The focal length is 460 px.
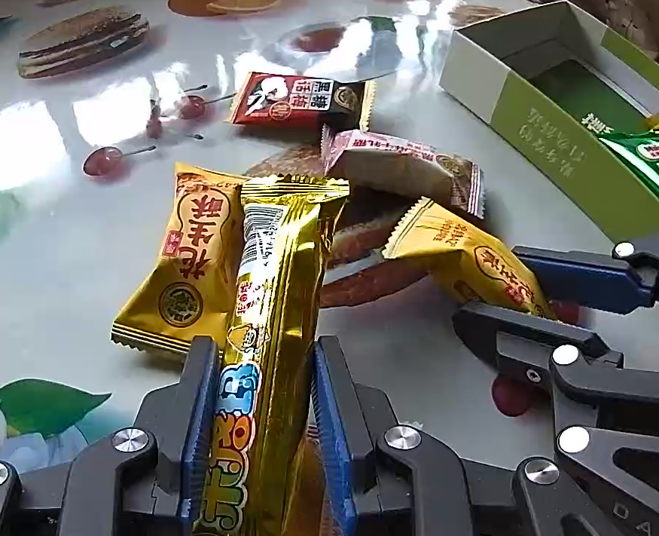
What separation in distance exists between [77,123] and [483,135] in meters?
0.207

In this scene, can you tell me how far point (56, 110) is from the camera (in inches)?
8.08

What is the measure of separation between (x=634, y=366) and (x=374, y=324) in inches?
4.56

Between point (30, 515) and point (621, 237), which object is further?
point (621, 237)

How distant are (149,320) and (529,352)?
11.9 cm

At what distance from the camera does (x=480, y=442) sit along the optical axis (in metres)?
0.142

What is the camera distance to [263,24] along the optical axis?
263 millimetres

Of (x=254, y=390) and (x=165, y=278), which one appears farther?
(x=165, y=278)

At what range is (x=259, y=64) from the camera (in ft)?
0.778

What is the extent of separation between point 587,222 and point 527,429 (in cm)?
10.8

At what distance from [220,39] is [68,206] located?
144 mm

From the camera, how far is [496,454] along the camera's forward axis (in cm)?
14.0

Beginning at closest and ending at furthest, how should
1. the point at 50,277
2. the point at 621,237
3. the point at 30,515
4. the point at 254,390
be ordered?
the point at 30,515
the point at 254,390
the point at 50,277
the point at 621,237

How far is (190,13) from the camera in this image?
267 mm

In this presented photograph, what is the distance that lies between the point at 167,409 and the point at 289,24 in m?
0.255

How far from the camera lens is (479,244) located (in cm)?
15.1

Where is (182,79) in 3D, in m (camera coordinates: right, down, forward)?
(-0.077, -0.101, 0.225)

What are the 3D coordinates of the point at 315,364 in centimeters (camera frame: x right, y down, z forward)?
(-0.3, 2.4, 11.4)

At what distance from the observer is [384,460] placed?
80mm

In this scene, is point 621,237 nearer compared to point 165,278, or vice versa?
point 165,278

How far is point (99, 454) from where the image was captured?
0.071m

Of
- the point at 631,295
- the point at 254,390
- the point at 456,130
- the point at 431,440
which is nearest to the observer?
the point at 431,440

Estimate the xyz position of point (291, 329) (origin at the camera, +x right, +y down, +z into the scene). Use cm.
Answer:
(-0.9, 1.5, 11.4)
